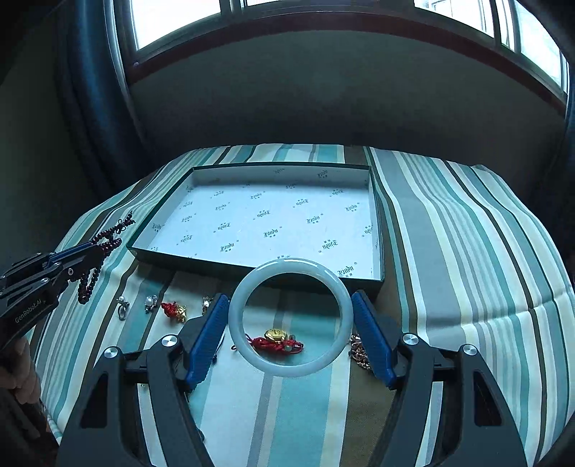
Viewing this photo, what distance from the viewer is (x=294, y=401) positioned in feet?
0.489

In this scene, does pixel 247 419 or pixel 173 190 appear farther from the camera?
pixel 173 190

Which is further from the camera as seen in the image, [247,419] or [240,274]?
[240,274]

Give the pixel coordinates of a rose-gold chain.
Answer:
(359,354)

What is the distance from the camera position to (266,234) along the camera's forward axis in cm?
28.4

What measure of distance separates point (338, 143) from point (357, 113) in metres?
0.133

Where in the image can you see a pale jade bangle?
(252, 284)

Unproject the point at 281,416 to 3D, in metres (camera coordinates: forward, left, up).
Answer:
(0.140, 0.008, -0.147)

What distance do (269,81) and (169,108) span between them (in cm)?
42.8

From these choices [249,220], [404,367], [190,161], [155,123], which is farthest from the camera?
[155,123]

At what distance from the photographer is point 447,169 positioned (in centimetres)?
39.9

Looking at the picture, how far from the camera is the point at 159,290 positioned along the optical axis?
0.776ft

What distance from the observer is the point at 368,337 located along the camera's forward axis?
0.295 ft

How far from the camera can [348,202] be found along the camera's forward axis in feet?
1.024

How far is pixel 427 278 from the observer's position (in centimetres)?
21.2

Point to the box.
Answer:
(252,263)

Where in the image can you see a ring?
(122,307)

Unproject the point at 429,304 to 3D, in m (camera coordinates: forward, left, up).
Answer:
(0.189, -0.146, -0.067)

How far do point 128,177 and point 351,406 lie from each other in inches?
38.46

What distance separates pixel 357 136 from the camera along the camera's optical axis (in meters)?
0.670

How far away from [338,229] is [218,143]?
2.332 feet
